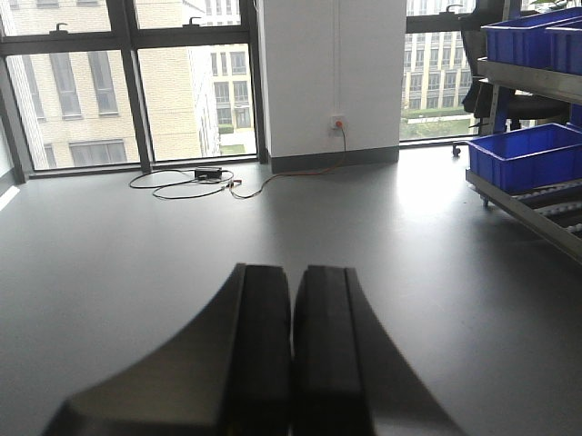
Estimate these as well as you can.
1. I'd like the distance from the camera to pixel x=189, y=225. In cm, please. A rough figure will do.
approximately 246 centimetres
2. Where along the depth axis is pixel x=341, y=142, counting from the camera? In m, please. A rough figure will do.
approximately 3.26 metres
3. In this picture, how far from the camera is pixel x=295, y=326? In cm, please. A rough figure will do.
approximately 10 centimetres
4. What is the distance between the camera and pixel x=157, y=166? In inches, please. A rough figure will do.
approximately 134 inches
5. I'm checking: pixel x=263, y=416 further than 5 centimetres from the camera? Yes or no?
yes
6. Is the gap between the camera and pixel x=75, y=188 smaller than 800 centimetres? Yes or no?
yes
